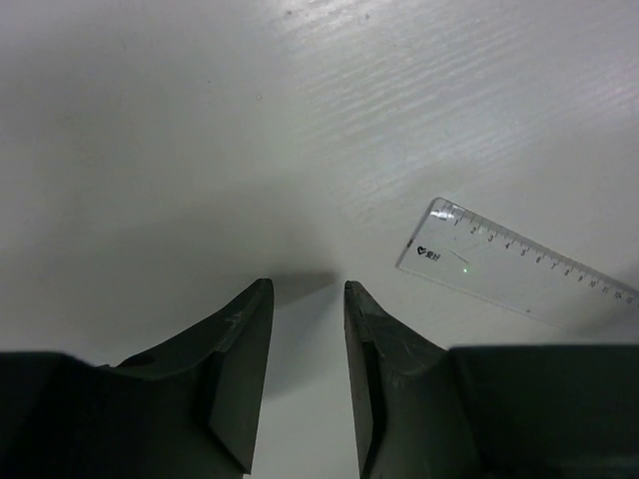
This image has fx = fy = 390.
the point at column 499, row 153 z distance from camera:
149 millimetres.
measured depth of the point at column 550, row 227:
170 millimetres.
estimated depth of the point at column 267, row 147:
129 millimetres.
